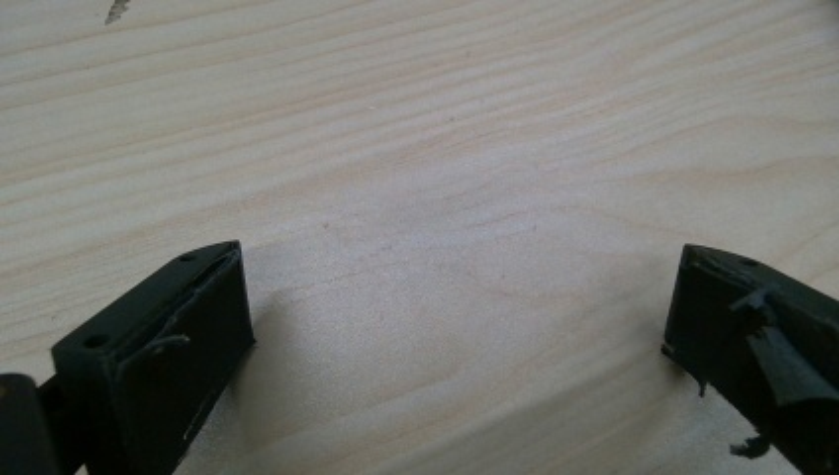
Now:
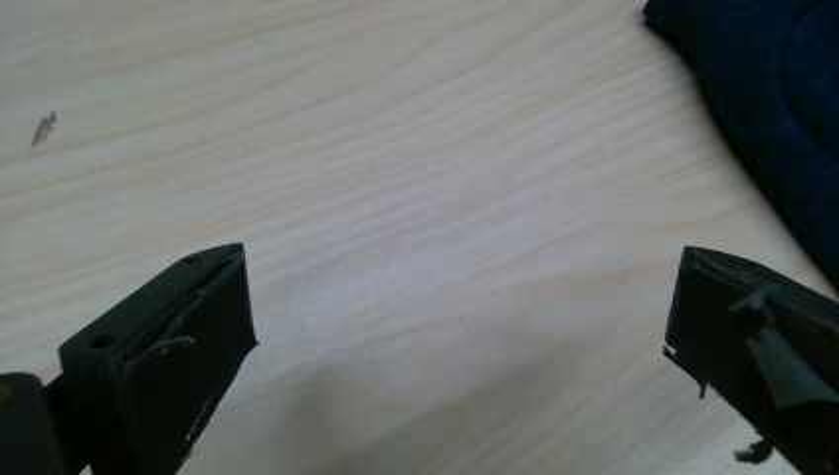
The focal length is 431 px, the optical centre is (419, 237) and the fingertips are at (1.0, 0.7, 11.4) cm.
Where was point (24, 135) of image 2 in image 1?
[98, 13]
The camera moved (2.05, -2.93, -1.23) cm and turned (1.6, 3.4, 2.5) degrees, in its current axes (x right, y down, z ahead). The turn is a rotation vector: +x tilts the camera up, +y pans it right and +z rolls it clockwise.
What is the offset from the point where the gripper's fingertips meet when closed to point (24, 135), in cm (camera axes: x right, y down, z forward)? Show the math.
In image 1: (98, 13)
Lens distortion: small
With the camera's turn undone = (98, 13) rotated by (-1.6, -3.4, -2.5) degrees = (52, 33)
Shift in y = 33 - 135 = -102 px
Pixels from centre = 33 - 237 = -204 px
Depth = (focal length * move down - pixels from centre * move ahead) / shift = (431 * (-2.93) - (-204) * (-1.23)) / (-102) = (-1262.83 - 250.92) / (-102) = -1513.75 / (-102) = 14.8 cm
Right of the camera: about -13.7 cm
Down from the camera: about -3.6 cm
Offset = (right, down, depth) - fingertips = (-13.7, -3.6, 14.8) - (1.0, 0.7, 11.4) = (-14.7, -4.3, 3.4) cm
Between the fingers? no
